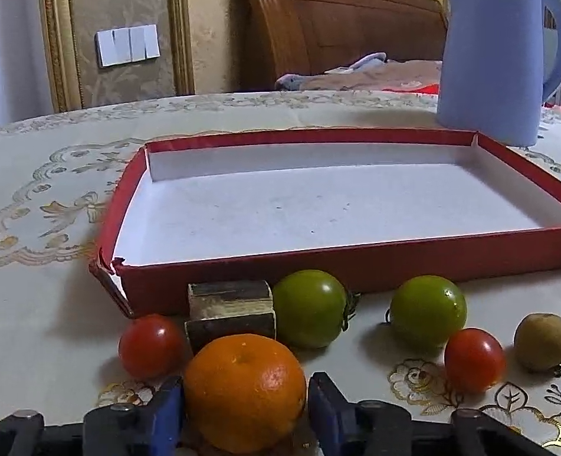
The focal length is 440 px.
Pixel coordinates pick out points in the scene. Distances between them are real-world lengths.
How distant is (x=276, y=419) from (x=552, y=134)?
67.3cm

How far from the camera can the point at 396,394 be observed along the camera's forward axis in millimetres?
166

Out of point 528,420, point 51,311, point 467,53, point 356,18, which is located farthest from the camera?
point 356,18

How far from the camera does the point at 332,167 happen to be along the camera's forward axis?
15.33 inches

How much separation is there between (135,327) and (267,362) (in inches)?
2.44

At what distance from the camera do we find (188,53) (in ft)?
3.708

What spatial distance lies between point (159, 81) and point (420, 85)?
0.875 metres

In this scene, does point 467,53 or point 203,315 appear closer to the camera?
point 203,315

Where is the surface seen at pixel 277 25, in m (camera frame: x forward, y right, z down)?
(1.278, 0.000, -0.634)

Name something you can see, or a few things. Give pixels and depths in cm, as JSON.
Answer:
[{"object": "orange mandarin", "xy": [245, 389], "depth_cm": 13.1}, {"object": "empty red tray", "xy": [345, 268], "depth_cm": 21.4}, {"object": "wooden block", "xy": [230, 311], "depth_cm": 17.2}]

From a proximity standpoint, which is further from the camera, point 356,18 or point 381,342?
point 356,18

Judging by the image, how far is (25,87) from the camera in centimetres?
88.7

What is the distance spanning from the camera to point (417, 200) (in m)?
0.331

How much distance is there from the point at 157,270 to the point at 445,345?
0.134 metres

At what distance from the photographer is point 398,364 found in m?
0.181

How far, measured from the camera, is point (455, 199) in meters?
0.335

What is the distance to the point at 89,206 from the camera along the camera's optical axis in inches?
12.87

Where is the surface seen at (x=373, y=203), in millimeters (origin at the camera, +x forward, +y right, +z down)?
(324, 69, -19)
